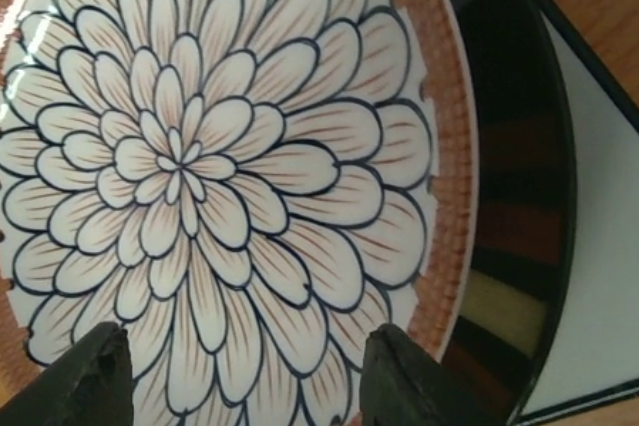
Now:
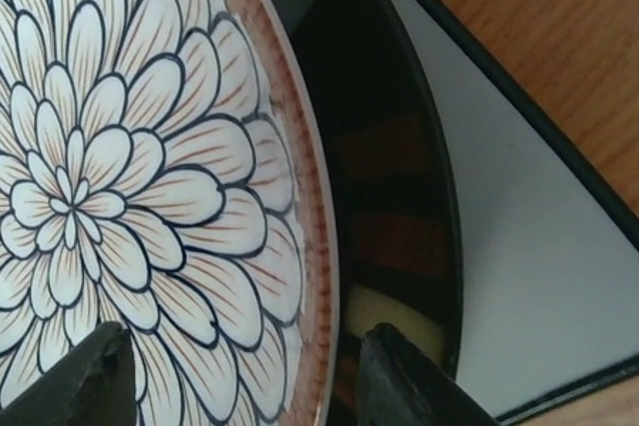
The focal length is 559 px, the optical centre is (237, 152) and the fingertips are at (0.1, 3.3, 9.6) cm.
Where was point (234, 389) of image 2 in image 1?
[322, 346]
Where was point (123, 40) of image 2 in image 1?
[261, 21]
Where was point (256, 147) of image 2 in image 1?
[386, 129]
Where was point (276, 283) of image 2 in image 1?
[386, 251]
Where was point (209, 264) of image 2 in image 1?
[312, 232]
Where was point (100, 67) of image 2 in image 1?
[232, 43]
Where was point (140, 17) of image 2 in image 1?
[283, 3]
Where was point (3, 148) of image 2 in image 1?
[116, 105]
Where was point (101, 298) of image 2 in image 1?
[194, 253]
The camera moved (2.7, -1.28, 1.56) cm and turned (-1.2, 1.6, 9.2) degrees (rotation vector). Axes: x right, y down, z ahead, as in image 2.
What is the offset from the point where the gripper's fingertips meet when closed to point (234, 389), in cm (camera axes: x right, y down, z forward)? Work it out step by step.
Same point in image 1: (322, 346)
Lens distortion: small
Corrected for the turn = (322, 346) rotated by (1.2, -1.6, -9.2) degrees = (334, 318)
Parallax in x = 334 - 234 = 100 px
Pixels from centre = 334 - 237 = 97 px
Depth = (focal length * move right - pixels from centre * move ahead) / parallax = (559 * 2.7 - 97 * 1.56) / 100 = (1509.3 - 151.32) / 100 = 1357.98 / 100 = 13.6 cm
Right of the camera = (x - centre x) * depth / focal length = (234 - 237) * 13.6 / 559 = -0.1 cm
Down from the camera = (y - centre y) * depth / focal length = (389 - 152) * 13.6 / 559 = 5.8 cm
From the fingertips = (right, down, depth) - fingertips = (-0.1, 5.8, 13.6) - (0.1, 3.3, 9.6) = (-0.2, 2.5, 4.0) cm
Between the fingers? no
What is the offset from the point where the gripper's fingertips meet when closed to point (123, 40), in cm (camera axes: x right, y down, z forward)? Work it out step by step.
Same point in image 1: (261, 21)
Lens distortion: small
Corrected for the turn = (261, 21) rotated by (1.2, -1.6, -9.2) degrees = (223, 8)
Parallax in x = 223 - 123 = 100 px
Pixels from centre = 223 - 237 = -14 px
Depth = (focal length * move right - pixels from centre * move ahead) / parallax = (559 * 2.7 - (-14) * 1.56) / 100 = (1509.3 - (-21.84)) / 100 = 1531.14 / 100 = 15.3 cm
Right of the camera = (x - centre x) * depth / focal length = (123 - 237) * 15.3 / 559 = -3.1 cm
Down from the camera = (y - centre y) * depth / focal length = (40 - 152) * 15.3 / 559 = -3.1 cm
From the fingertips = (right, down, depth) - fingertips = (-3.1, -3.1, 15.3) - (0.1, 3.3, 9.6) = (-3.2, -6.4, 5.7) cm
Between the fingers? no
